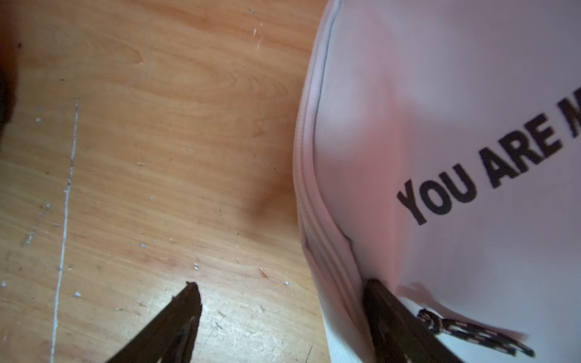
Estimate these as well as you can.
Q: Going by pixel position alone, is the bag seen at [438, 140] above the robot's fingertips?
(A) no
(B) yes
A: B
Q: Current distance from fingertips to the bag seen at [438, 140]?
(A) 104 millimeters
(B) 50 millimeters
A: A
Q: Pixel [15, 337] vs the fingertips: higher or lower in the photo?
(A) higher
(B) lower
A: B
